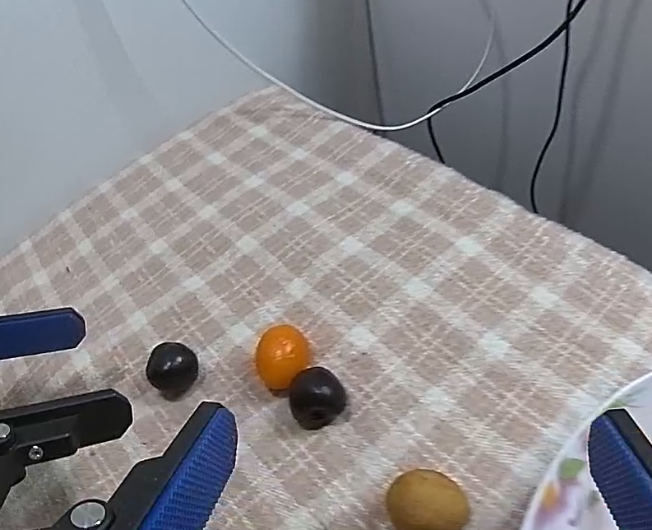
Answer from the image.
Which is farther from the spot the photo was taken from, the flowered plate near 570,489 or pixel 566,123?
pixel 566,123

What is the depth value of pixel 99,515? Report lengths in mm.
74 mm

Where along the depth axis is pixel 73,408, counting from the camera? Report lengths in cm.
14.8 cm

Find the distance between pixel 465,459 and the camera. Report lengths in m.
0.184 m

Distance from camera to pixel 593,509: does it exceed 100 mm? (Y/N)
Y

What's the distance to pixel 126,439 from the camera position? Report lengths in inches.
8.6 in

